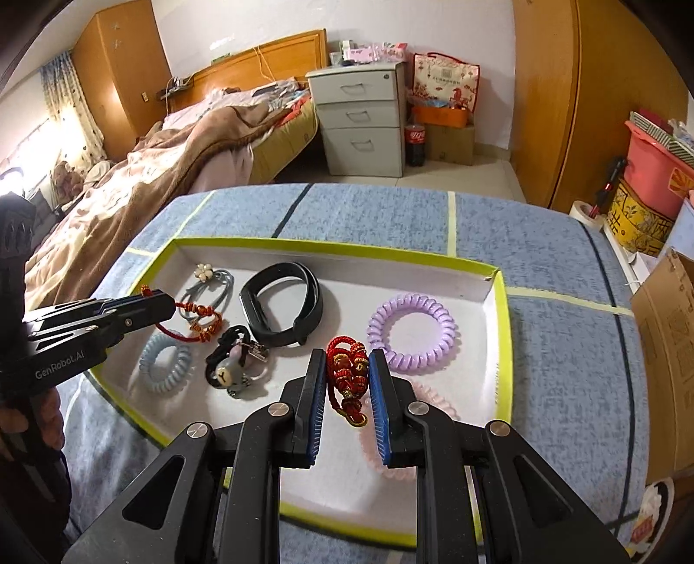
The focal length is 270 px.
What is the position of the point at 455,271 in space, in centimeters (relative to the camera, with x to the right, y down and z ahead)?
(6.8, -1.2, 15.5)

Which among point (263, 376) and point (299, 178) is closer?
point (263, 376)

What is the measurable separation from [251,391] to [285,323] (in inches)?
2.03

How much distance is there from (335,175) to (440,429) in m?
1.413

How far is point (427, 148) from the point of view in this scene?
4.106ft

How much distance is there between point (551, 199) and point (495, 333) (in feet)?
3.039

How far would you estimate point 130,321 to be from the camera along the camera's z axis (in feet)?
0.409

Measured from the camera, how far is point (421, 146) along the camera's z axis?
119.4 cm

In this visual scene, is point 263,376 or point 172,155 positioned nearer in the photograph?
point 263,376

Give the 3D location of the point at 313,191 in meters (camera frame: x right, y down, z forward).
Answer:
(-0.035, -0.109, 0.277)

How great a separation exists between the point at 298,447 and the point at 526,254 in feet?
0.701

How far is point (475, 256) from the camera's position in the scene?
0.617 feet

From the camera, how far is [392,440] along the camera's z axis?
6.6cm

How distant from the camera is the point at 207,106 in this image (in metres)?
1.253

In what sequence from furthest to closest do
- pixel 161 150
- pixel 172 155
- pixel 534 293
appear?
1. pixel 161 150
2. pixel 172 155
3. pixel 534 293

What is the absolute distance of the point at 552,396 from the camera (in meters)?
0.115

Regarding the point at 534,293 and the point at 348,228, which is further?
the point at 348,228

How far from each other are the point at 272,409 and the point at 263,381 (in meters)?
0.084

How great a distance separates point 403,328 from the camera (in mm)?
161

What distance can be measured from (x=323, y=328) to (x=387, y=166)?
1226 mm

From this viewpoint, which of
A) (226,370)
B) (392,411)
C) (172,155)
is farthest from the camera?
(172,155)

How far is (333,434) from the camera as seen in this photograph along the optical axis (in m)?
0.128

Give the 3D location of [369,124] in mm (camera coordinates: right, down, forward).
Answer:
(111, -754, 1037)
